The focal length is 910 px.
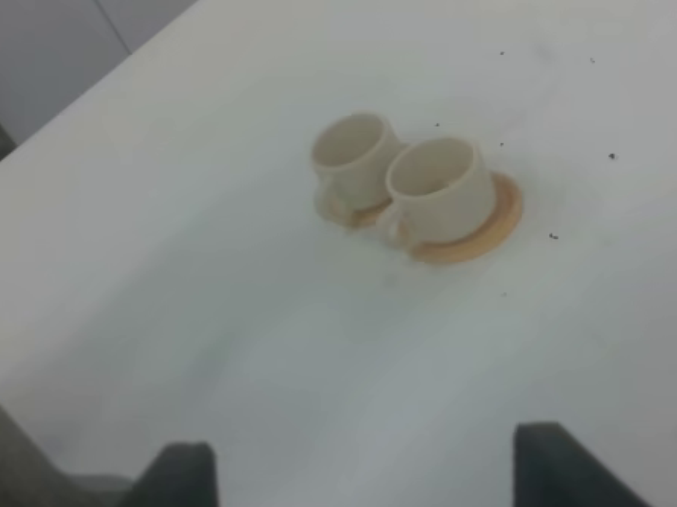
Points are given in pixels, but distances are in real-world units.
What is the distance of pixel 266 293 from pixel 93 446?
0.447 feet

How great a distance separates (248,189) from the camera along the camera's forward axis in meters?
0.67

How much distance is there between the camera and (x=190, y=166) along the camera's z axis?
73.6 cm

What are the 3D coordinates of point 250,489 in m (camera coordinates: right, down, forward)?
(-0.044, 0.117, 0.459)

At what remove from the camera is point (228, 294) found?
23.10 inches

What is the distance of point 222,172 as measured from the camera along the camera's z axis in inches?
27.85

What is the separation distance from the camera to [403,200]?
0.50 m

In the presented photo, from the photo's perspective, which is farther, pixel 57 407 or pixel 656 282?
pixel 57 407

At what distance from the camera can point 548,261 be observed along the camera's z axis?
1.622 ft

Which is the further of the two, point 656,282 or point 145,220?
point 145,220

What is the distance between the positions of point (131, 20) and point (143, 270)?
3.952ft

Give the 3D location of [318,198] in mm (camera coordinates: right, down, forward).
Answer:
(-13, -36, 598)

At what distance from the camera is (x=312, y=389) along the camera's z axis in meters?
0.49

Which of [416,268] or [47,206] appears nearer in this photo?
[416,268]

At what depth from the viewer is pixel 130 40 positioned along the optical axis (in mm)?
1786

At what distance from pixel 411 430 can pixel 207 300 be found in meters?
0.20

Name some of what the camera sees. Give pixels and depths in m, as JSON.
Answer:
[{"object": "teacups", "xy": [352, 157], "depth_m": 0.571}]

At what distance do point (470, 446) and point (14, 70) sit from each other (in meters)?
1.84
